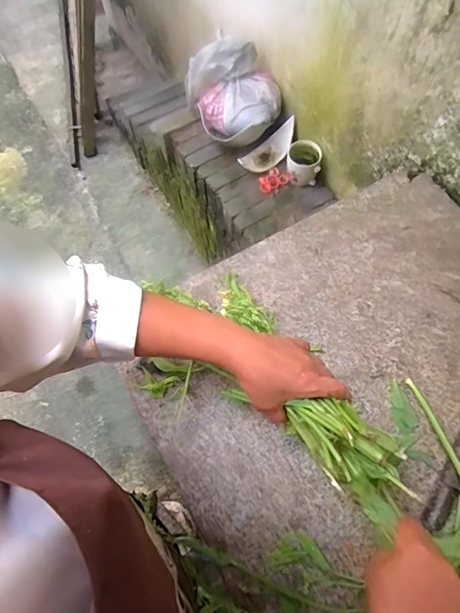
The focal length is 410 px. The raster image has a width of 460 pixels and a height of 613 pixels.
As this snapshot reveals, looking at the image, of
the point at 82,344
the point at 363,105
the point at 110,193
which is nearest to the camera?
the point at 82,344

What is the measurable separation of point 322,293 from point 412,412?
0.669 feet

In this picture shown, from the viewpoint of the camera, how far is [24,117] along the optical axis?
179.6 cm

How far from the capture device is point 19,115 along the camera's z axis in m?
1.796

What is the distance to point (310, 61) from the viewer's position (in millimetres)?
871

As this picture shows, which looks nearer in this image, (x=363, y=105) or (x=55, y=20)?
(x=363, y=105)

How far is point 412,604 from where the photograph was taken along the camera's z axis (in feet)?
0.980

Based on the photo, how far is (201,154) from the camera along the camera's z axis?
107.1 centimetres

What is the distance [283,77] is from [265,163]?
19.5 cm

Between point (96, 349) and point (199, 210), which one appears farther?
point (199, 210)

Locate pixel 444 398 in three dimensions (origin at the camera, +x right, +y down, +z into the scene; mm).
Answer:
(290, 125, 561)

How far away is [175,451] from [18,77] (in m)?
2.055

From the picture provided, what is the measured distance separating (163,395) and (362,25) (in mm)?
694

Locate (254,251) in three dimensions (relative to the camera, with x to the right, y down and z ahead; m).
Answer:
(0.039, -0.087, 0.650)

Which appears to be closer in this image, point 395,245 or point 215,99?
point 395,245

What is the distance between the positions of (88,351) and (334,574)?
379 millimetres

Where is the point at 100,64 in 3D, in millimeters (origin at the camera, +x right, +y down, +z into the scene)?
(-628, -1172, 2011)

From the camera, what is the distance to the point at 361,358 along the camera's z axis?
1.911 feet

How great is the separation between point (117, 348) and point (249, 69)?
90.3cm

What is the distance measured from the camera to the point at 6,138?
69.73 inches

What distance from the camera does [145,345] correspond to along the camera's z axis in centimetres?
38.7

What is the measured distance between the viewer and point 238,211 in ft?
3.314

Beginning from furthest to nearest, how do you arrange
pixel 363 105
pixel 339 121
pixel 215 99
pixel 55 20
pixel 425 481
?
pixel 55 20 > pixel 215 99 > pixel 339 121 > pixel 363 105 > pixel 425 481
